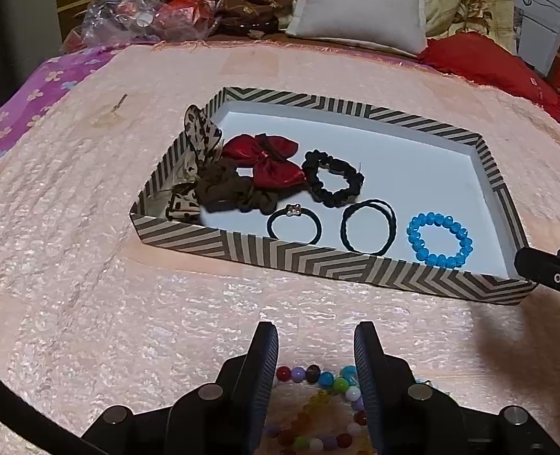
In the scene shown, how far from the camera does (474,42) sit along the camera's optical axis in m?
0.655

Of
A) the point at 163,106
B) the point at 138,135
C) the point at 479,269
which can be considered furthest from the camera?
the point at 163,106

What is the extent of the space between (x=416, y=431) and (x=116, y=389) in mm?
190

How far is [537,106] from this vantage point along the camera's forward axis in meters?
0.499

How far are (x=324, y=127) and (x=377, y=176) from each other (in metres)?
0.100

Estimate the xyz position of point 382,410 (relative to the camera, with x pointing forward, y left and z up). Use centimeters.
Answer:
(6.8, -2.5, -4.6)

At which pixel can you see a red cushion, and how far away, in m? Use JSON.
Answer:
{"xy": [490, 65], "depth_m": 0.579}

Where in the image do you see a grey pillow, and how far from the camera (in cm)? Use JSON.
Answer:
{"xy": [359, 4], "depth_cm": 74.6}

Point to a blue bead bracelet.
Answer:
(438,240)

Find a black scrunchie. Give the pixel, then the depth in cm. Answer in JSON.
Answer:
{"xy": [332, 177], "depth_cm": 31.2}

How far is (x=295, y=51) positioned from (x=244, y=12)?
0.312m

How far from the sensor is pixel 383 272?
214 mm

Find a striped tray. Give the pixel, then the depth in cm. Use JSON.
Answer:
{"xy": [328, 264], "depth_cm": 22.0}

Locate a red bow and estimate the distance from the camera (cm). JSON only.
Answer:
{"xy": [267, 158], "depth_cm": 29.4}

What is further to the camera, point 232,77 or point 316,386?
point 232,77

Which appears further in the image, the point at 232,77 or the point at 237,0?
the point at 237,0

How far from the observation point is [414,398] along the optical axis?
0.221ft

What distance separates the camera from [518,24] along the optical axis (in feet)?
2.599

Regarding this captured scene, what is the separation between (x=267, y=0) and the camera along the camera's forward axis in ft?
2.411

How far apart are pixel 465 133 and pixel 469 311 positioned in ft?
0.773

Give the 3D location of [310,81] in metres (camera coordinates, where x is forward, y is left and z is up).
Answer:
(0.481, -0.043, 0.236)

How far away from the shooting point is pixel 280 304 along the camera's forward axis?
8.71 inches

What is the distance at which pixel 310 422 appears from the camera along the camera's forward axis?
0.167m
